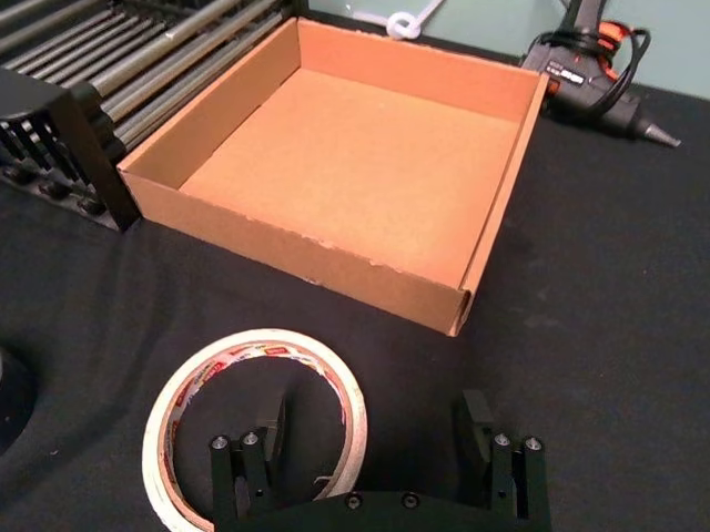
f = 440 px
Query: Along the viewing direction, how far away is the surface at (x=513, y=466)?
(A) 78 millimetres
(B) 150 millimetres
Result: B
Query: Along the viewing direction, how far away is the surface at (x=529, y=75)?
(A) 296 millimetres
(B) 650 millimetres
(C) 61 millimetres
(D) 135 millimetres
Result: A
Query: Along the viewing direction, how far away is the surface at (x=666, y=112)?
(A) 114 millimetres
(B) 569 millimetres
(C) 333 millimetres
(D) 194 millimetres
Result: C
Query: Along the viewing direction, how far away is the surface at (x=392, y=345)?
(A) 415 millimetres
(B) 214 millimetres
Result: B
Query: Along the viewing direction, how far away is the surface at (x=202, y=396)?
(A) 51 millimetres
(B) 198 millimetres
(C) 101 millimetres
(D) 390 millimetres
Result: B
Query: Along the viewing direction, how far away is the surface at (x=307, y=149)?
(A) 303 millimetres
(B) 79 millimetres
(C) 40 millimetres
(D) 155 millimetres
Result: A
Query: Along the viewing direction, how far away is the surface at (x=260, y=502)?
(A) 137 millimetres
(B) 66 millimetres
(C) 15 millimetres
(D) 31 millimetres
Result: A
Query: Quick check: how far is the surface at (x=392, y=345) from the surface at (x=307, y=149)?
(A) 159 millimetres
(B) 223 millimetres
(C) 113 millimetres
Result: A
